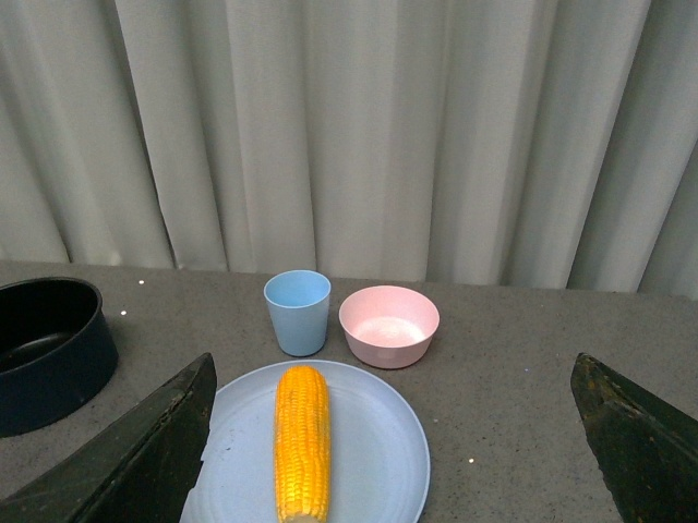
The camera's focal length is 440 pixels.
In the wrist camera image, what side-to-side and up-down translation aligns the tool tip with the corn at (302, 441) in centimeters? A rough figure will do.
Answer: 5 to the left; 24 down
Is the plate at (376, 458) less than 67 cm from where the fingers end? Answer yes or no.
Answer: Yes
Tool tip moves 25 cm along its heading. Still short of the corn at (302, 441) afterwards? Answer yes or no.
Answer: No
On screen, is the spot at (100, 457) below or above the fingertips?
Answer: Below
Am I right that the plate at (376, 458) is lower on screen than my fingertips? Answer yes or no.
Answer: Yes
